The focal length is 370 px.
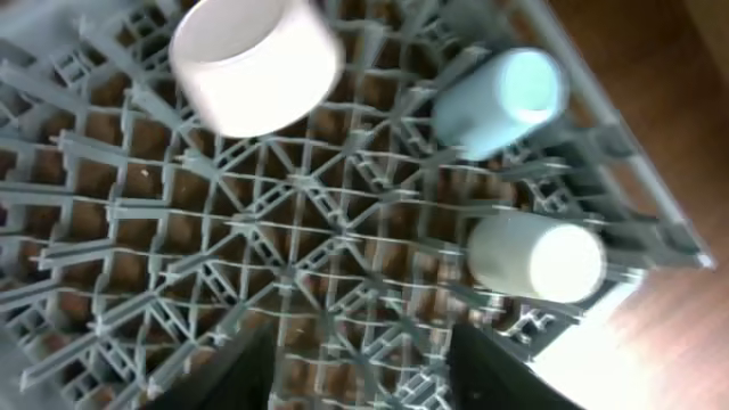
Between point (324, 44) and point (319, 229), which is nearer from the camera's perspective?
point (324, 44)

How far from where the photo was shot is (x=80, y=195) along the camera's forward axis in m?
0.31

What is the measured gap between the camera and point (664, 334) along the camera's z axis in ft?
1.28

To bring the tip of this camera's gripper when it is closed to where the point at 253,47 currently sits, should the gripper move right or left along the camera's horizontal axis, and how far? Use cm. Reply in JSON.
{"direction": "left", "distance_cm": 6.6}

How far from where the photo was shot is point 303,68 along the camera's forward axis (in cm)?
24.3

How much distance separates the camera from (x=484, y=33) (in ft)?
1.06

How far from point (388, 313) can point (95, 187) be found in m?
0.28

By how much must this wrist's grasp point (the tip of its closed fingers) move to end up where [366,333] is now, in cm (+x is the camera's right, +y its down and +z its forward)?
(0.5, 8.1, 23.9)

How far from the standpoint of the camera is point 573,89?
0.924ft

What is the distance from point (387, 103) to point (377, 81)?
22 millimetres

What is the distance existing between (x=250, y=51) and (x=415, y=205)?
0.20 metres

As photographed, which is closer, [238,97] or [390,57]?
[238,97]

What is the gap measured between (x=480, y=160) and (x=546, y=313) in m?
0.17

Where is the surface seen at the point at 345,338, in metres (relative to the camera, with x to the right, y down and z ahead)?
(-0.014, 0.122, 0.336)

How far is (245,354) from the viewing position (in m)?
0.07

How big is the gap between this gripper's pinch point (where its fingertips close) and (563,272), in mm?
218

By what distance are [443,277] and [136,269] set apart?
10.89 inches

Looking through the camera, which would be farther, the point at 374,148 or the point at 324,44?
the point at 374,148

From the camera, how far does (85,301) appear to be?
31.1cm

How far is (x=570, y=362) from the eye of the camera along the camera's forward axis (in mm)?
375

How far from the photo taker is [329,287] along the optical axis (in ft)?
1.10

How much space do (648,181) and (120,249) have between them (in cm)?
42.6

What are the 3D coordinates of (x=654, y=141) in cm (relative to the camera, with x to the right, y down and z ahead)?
(31.1, -6.7, 38.8)

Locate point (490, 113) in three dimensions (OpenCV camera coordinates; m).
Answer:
(0.097, -0.069, 0.277)

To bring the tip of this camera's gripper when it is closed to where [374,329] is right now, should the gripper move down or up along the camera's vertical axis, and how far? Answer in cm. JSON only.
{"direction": "down", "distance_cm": 8.0}
